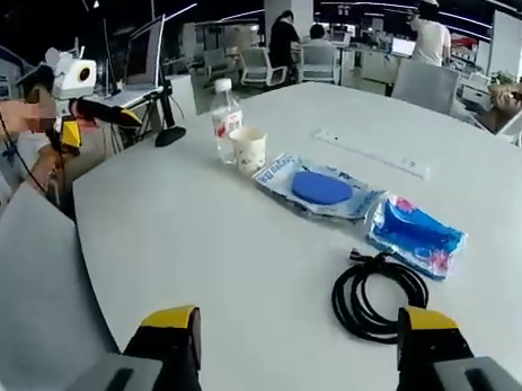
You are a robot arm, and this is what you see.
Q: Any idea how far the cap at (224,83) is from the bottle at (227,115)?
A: Roughly 0.062 m in a straight line.
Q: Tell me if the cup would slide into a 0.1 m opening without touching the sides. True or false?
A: True.
